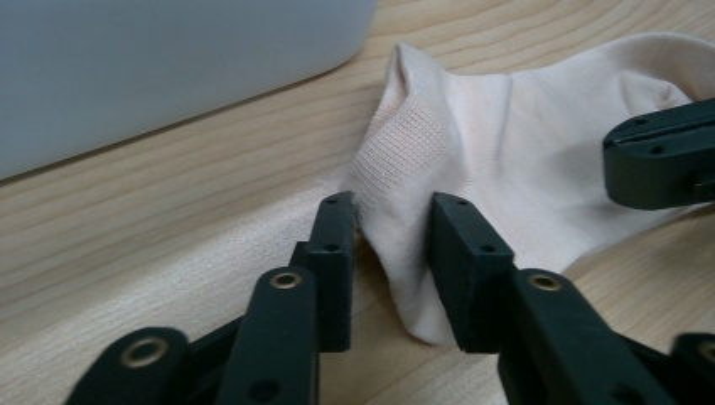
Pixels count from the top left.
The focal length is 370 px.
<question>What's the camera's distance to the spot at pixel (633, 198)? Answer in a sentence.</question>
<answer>The estimated depth of the spot at pixel (633, 198) from the camera is 4.3 inches.</answer>
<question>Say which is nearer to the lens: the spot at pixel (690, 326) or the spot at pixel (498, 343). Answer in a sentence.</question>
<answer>Between the spot at pixel (690, 326) and the spot at pixel (498, 343), the one more in the foreground is the spot at pixel (498, 343).</answer>
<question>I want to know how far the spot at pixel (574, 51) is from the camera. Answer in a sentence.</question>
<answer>The spot at pixel (574, 51) has a depth from the camera of 7.4 inches.</answer>
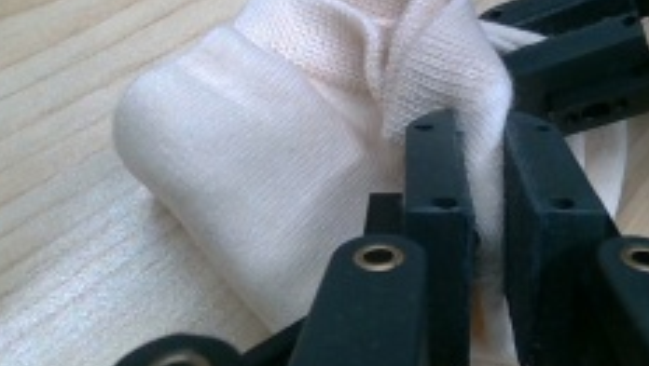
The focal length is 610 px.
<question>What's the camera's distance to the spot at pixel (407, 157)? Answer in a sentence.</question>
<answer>The estimated depth of the spot at pixel (407, 157) from the camera is 3.4 inches.</answer>
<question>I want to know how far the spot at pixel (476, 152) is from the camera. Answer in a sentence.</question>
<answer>The spot at pixel (476, 152) has a depth from the camera of 3.7 inches.</answer>
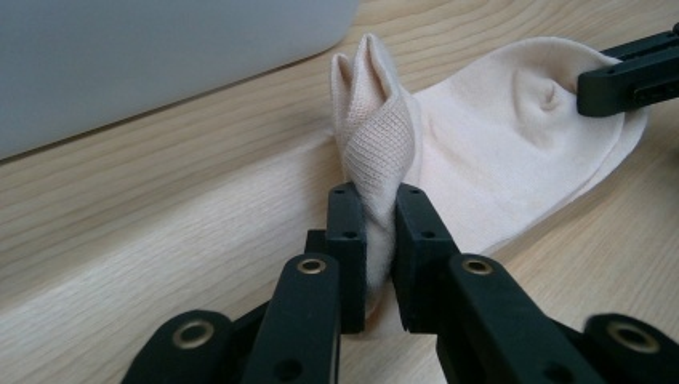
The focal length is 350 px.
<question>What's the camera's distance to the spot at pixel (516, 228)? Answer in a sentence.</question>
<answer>The estimated depth of the spot at pixel (516, 228) from the camera is 5.3 inches.</answer>
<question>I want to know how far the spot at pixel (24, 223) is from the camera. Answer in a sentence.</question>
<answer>The spot at pixel (24, 223) has a depth from the camera of 4.2 inches.</answer>
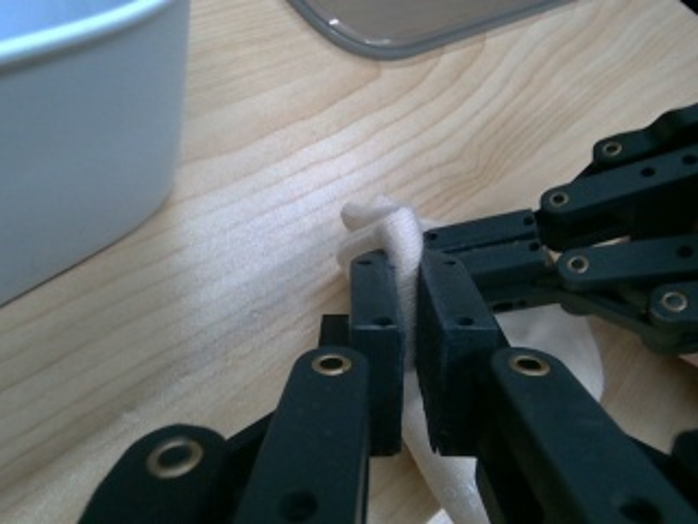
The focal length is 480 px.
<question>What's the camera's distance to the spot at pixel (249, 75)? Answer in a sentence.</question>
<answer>The estimated depth of the spot at pixel (249, 75) from the camera is 7.6 inches.</answer>
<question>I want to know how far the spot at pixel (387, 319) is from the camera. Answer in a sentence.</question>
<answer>The spot at pixel (387, 319) has a depth from the camera of 2.7 inches.</answer>
